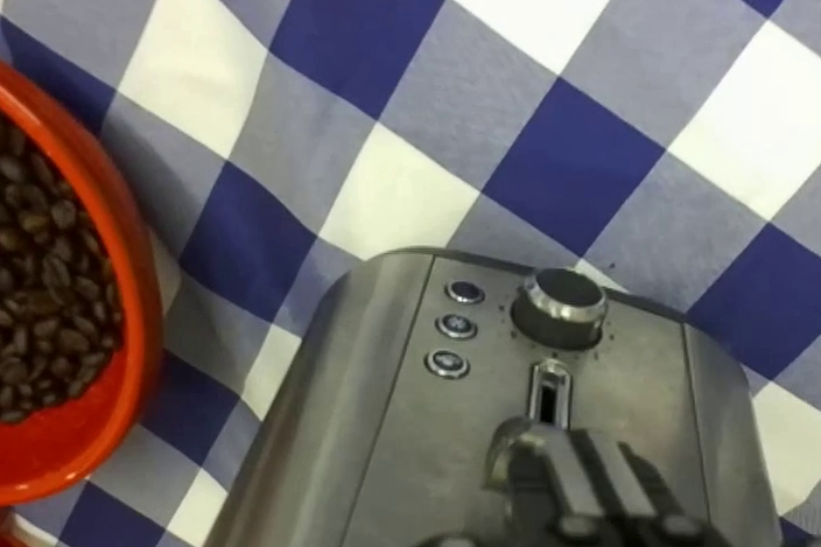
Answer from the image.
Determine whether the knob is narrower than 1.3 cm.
no
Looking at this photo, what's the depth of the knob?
around 24.1 cm
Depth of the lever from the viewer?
around 23.0 cm
